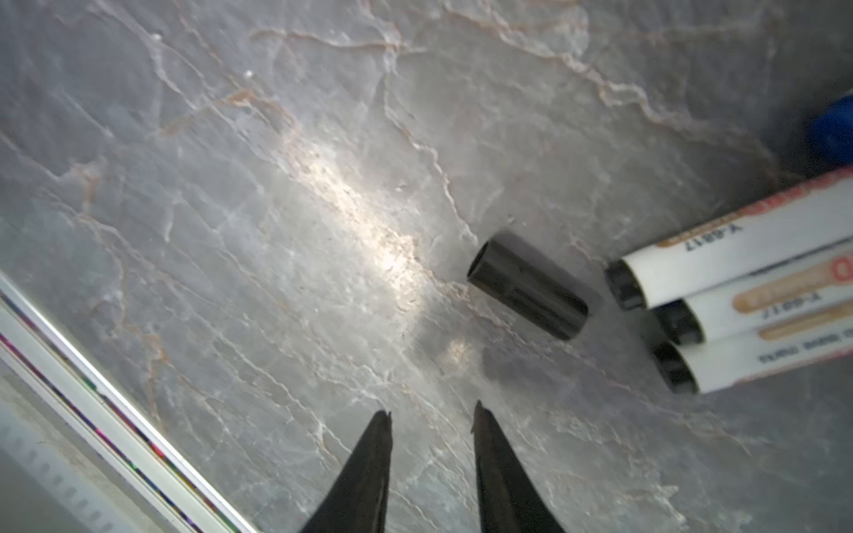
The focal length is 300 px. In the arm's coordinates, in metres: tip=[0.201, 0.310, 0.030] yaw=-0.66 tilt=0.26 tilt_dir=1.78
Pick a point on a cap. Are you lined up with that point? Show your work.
Cap: pixel (531, 285)
Spot straight below the gripper: (438, 381)
Error right in the picture ~ 0.029 m
Error up in the picture ~ 0.041 m
Picture right, in the arm's axes = (cos(yaw), sin(yaw)) = (cos(-0.66), sin(-0.66)) = (0.790, -0.613)
Picture up, in the arm's axes = (-sin(yaw), cos(yaw)) = (0.613, 0.790)
Move = error right * picture right + error up * picture up = 0.029 * (0.790, -0.613) + 0.041 * (0.613, 0.790) = (0.048, 0.015) m
New position = tip + move = (0.201, 0.310) + (0.048, 0.015) = (0.249, 0.325) m
Distance to move = sqrt(0.048**2 + 0.015**2) = 0.050 m
Lined up (within 0.02 m)? 0.050 >= 0.02, so no
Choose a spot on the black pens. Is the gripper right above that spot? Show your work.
Black pens: pixel (747, 296)
Spot straight below the gripper: (438, 381)
Error right in the picture ~ 0.077 m
Error up in the picture ~ 0.046 m
Picture right, in the arm's axes = (cos(yaw), sin(yaw)) = (cos(-0.66), sin(-0.66)) = (0.790, -0.613)
Picture up, in the arm's axes = (-sin(yaw), cos(yaw)) = (0.613, 0.790)
Move = error right * picture right + error up * picture up = 0.077 * (0.790, -0.613) + 0.046 * (0.613, 0.790) = (0.089, -0.011) m
New position = tip + move = (0.201, 0.310) + (0.089, -0.011) = (0.290, 0.299) m
Distance to move = sqrt(0.089**2 + (-0.011)**2) = 0.090 m
Lined up (within 0.02 m)? 0.090 >= 0.02, so no
